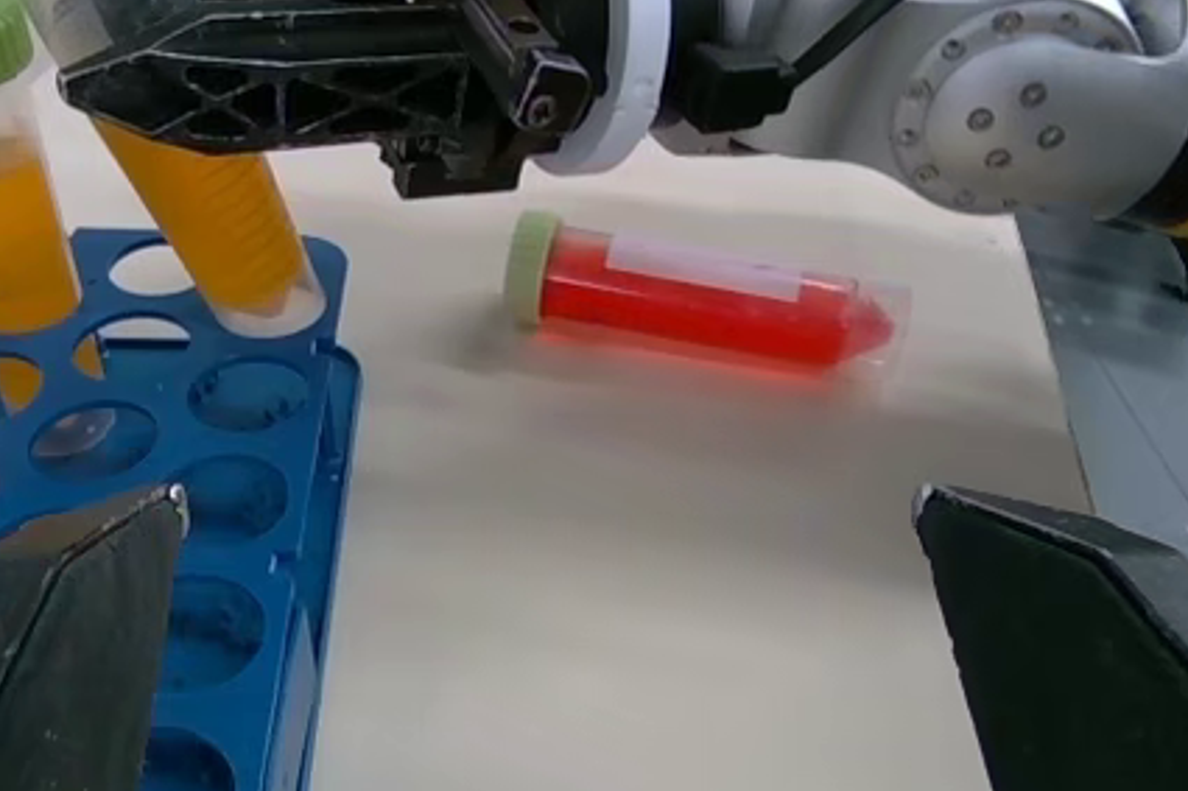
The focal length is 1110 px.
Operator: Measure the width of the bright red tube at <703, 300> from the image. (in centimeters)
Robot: Looks like 2.9 cm.
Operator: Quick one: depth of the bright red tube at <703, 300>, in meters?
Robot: Depth: 0.319 m.
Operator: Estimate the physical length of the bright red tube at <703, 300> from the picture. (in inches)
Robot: I'd put the bright red tube at <703, 300> at 4.5 in.
